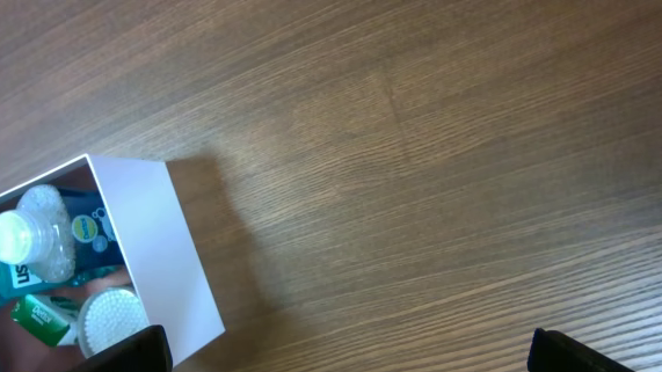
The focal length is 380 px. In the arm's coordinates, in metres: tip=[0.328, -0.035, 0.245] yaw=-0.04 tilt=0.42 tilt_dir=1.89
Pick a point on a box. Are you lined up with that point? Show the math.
Box: at (132, 181)
Going straight down, the gripper lands at: (403, 235)
Gap right in the picture ≈ -0.242 m
Gap up in the picture ≈ 0.048 m
Picture right, in the arm's axes = (cos(yaw), sin(yaw)) = (cos(-0.04), sin(-0.04)) = (0.999, -0.040)
Picture up, in the arm's axes = (-sin(yaw), cos(yaw)) = (0.040, 0.999)
Move = gap right × picture right + gap up × picture up = -0.242 × (0.999, -0.040) + 0.048 × (0.040, 0.999) = (-0.240, 0.058) m
New position = tip + move = (0.328, -0.035) + (-0.240, 0.058) = (0.088, 0.023) m
Distance to move = √((-0.240)² + 0.058²) = 0.247 m
Lined up (within 0.02 m)? 0.247 ≥ 0.02, so no
